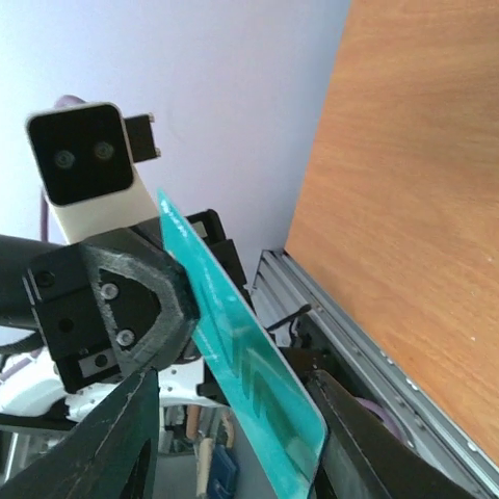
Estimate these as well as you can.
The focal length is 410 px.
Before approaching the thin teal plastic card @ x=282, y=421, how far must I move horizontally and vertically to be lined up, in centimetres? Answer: right by 1.2, down by 0.3
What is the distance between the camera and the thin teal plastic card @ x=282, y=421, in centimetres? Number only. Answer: 9.1
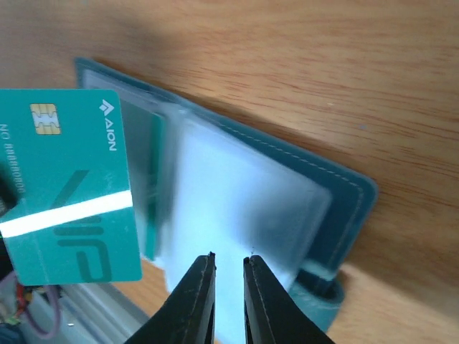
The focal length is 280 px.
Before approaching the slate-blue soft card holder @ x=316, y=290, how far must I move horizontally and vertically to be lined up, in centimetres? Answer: right by 3.0, down by 0.8
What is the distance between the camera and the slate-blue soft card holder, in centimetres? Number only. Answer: 9.7
